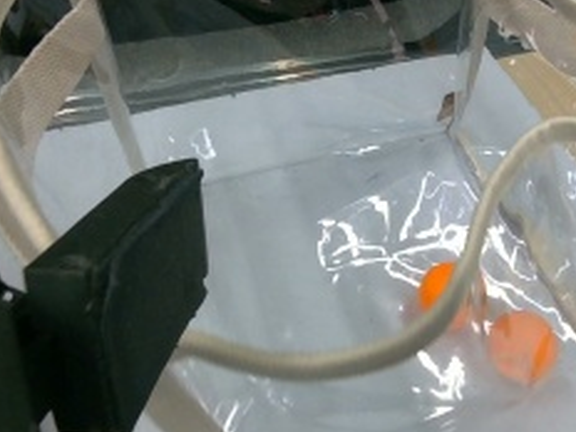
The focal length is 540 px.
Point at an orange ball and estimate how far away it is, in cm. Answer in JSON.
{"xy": [522, 338], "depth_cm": 33.9}
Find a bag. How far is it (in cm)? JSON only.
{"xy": [296, 83], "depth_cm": 45.6}
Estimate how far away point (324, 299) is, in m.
0.340
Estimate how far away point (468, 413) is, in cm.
30.7
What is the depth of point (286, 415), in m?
0.294
